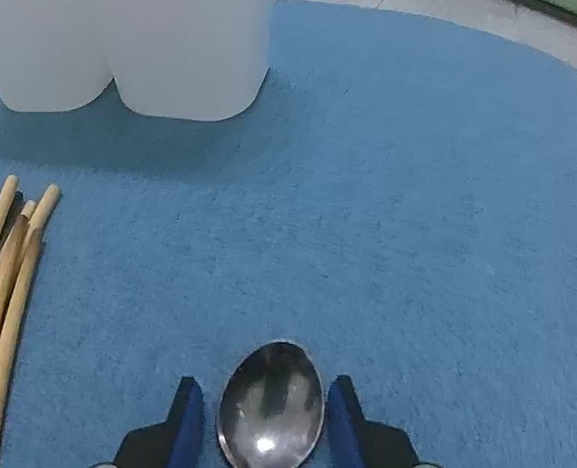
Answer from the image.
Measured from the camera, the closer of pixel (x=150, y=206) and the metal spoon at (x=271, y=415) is the metal spoon at (x=271, y=415).
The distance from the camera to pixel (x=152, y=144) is nineteen centimetres.
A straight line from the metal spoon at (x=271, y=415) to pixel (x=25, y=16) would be eighteen centimetres long.
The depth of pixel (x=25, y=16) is sixteen centimetres.
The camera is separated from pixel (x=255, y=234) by sixteen centimetres.
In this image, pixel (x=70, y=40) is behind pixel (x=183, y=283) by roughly three centimetres.
